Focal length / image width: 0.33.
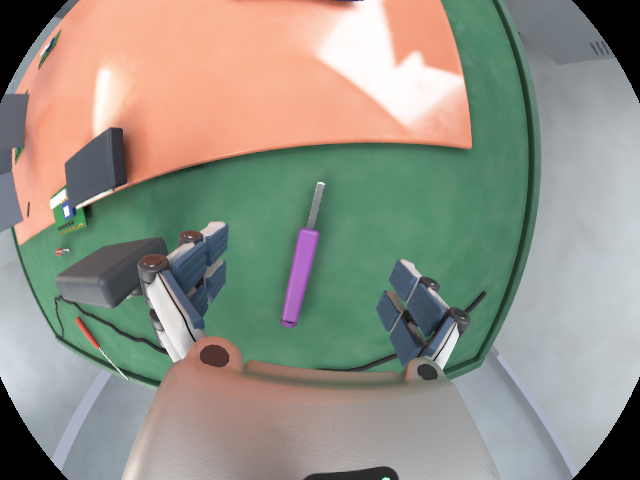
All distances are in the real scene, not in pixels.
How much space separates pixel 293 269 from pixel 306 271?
1.5 cm

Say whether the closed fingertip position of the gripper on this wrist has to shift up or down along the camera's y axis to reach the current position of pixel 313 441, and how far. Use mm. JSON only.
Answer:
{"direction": "down", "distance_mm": 16}

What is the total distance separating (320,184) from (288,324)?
0.18 meters

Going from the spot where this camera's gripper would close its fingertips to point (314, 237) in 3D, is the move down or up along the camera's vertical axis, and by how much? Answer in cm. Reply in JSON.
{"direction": "up", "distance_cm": 2.6}

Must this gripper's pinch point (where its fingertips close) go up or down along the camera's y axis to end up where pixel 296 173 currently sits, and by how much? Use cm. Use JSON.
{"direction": "up", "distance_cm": 9.5}

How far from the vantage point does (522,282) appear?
113.1 centimetres

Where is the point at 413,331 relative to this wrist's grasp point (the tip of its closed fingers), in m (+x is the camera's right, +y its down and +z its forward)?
(0.066, 0.034, -0.034)

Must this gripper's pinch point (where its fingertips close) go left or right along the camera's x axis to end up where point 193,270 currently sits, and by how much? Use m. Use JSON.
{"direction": "left", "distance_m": 0.053}

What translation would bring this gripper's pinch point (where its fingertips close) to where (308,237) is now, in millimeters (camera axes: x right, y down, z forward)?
(-5, -26, 73)

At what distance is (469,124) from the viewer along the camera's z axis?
0.19m

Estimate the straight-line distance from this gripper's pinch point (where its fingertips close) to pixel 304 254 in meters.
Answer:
0.08

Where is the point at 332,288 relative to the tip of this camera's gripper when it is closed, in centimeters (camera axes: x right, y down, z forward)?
(2.4, 4.1, 12.3)

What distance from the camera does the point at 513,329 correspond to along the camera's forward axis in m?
1.17

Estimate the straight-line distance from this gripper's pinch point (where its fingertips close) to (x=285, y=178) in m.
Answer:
0.12

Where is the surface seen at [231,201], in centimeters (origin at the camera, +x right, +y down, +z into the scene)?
(-10.2, -4.4, 22.3)

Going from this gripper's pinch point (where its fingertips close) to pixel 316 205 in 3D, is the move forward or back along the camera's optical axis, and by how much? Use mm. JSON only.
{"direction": "forward", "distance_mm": 68}

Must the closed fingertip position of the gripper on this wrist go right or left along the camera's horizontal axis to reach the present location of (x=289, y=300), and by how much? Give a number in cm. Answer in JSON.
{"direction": "left", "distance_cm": 3.0}

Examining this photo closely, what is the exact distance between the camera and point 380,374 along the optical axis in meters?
0.05

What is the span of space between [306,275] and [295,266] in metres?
0.02

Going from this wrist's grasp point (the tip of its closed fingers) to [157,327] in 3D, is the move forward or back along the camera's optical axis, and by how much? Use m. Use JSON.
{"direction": "back", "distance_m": 0.075}
